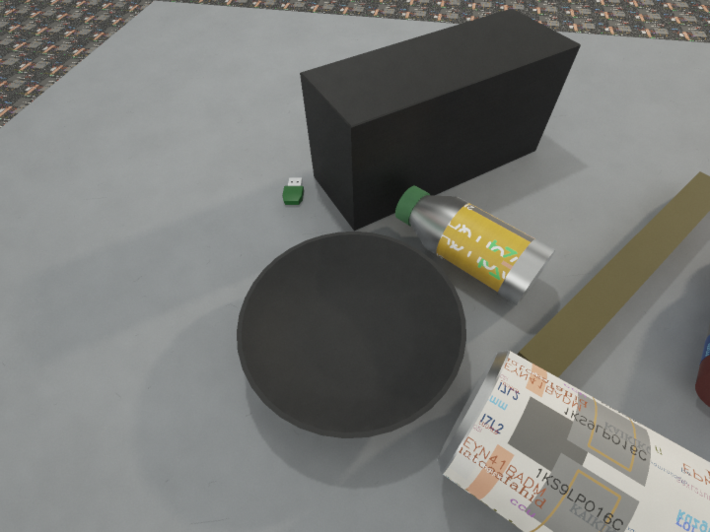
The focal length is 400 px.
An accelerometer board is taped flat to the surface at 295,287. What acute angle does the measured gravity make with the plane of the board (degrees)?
50°
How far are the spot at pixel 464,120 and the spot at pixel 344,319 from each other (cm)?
17.9 centimetres
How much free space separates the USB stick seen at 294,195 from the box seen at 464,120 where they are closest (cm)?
1.2 centimetres
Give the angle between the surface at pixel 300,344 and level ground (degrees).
2°
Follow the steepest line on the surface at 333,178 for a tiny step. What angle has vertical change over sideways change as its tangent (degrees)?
90°
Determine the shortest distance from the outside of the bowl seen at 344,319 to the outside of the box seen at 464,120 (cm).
2.7 centimetres
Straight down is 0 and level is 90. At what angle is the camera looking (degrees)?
36°
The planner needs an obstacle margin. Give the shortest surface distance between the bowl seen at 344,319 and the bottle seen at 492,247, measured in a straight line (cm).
1.7 centimetres
